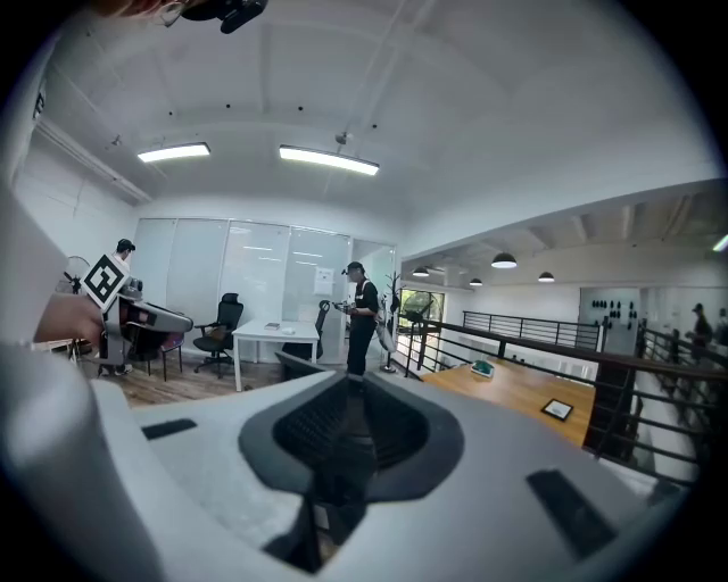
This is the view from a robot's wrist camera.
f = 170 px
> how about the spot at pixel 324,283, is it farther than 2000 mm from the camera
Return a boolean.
true
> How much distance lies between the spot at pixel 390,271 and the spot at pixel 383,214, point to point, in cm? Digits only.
115.1
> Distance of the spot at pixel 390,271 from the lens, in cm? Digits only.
342.4
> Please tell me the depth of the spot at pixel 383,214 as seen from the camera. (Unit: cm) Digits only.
321.7
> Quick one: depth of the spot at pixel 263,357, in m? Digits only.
2.542
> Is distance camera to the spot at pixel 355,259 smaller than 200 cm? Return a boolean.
false
